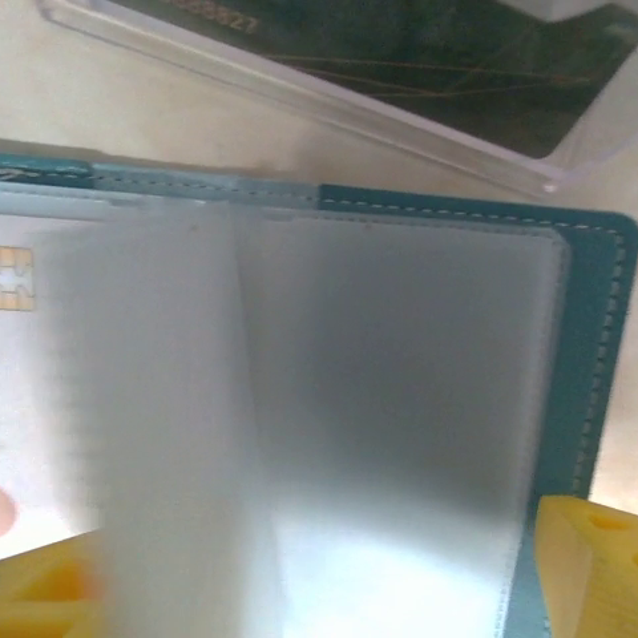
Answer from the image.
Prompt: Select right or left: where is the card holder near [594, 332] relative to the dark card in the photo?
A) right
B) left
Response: A) right

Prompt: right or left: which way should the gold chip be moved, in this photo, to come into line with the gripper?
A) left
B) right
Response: B) right

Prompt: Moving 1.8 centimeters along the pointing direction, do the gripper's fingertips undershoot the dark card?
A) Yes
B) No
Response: A) Yes

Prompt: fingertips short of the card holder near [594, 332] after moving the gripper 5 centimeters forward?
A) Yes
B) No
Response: B) No

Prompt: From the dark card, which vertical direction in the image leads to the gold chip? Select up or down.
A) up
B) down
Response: B) down

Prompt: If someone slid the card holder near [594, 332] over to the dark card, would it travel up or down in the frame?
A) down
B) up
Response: B) up

